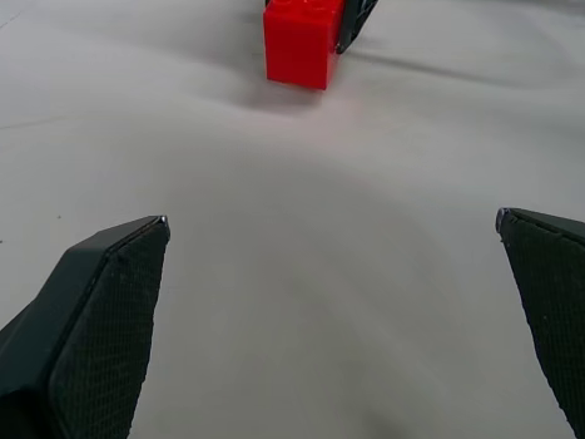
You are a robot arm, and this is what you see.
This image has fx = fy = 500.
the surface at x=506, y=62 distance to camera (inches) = 10.4
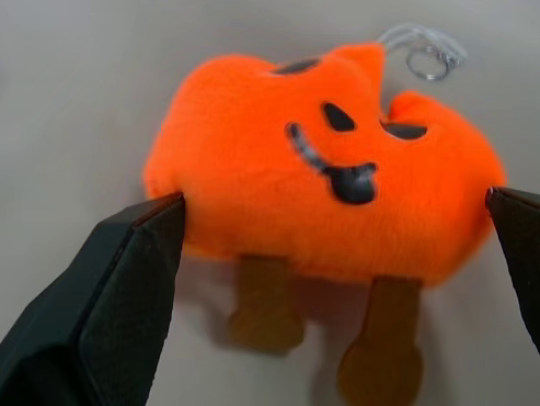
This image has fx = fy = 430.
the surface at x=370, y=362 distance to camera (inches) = 4.0
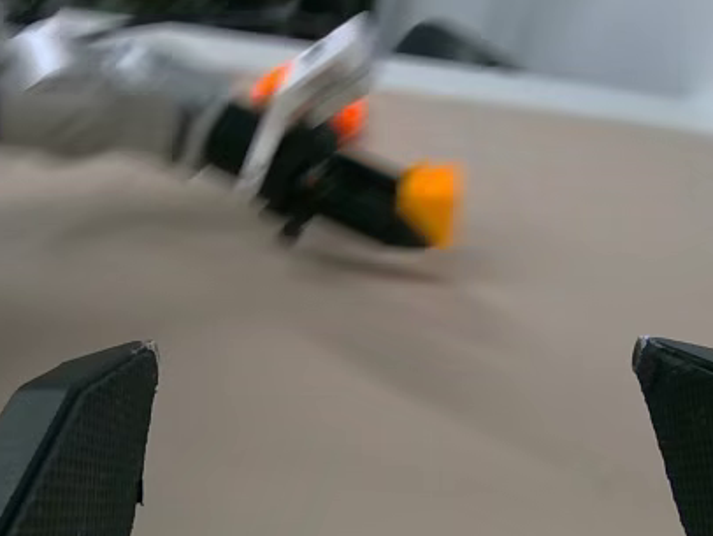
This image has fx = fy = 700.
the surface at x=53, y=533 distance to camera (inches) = 2.5
